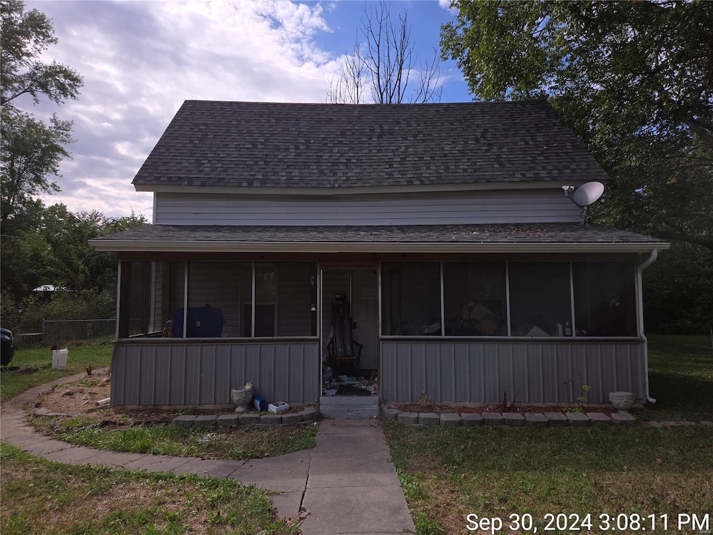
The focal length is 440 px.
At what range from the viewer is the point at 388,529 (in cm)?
358

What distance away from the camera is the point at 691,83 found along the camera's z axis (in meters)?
11.1

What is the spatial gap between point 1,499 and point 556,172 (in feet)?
33.0

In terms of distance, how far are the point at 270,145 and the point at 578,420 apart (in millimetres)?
8504

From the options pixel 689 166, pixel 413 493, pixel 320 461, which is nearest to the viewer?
pixel 413 493

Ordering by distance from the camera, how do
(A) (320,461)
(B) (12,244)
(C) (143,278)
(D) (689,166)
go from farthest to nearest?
1. (B) (12,244)
2. (D) (689,166)
3. (C) (143,278)
4. (A) (320,461)

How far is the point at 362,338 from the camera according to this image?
9.73m

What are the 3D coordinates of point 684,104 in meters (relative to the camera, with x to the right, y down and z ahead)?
(8.40, -4.18, 11.34)

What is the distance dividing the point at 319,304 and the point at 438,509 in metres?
4.09

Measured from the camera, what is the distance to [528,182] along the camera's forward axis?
9.19 meters

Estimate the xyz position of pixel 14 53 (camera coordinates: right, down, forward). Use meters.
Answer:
(-15.21, -9.52, 19.69)

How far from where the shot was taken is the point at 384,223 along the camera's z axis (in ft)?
31.0

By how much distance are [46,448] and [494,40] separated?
1297cm

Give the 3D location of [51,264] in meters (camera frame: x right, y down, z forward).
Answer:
(-16.41, -0.17, 23.81)

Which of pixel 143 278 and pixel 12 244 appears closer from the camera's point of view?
pixel 143 278

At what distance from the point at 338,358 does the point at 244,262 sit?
9.22 feet

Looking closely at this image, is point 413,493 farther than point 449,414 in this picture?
No

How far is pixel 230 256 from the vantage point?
7.37 meters

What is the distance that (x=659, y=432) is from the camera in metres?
6.02

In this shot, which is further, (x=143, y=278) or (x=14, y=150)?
(x=14, y=150)

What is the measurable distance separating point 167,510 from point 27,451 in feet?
9.86

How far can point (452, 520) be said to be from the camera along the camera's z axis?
374 centimetres

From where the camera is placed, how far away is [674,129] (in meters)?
12.2
